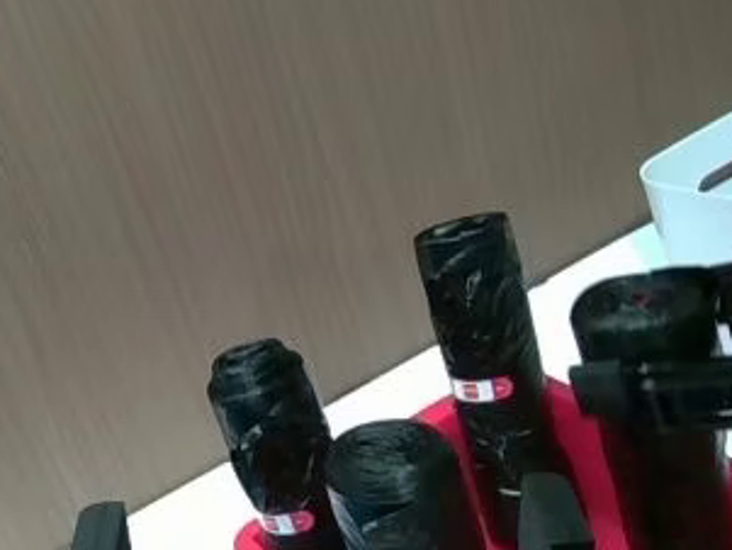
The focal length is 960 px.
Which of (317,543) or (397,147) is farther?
(397,147)

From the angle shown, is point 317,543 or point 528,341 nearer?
point 317,543

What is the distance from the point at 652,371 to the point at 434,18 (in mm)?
363

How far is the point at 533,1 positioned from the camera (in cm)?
66.7

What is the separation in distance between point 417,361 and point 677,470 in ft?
1.117

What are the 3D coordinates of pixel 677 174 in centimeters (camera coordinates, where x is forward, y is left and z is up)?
(59.4, -18.7, 6.2)

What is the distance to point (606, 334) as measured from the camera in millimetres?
340

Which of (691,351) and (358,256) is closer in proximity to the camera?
(691,351)

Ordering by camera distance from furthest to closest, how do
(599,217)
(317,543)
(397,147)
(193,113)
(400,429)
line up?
(599,217) > (397,147) > (193,113) > (317,543) > (400,429)

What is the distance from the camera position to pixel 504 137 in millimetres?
686

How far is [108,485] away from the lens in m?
0.593

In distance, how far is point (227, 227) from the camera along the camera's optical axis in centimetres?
59.2

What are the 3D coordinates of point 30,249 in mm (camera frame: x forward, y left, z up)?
(531, 191, 14)

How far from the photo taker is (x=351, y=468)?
0.309 metres

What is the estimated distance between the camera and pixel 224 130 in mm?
574

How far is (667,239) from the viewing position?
57.5 cm

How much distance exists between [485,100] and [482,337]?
0.269 m

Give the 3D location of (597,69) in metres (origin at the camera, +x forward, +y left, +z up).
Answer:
(0.713, -0.169, 0.152)

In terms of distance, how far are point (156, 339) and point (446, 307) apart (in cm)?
22.0

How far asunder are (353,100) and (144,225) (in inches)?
6.21

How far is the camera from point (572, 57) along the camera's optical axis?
698 millimetres

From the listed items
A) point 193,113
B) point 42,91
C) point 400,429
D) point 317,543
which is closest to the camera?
point 400,429

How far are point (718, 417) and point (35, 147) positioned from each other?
1.229 feet
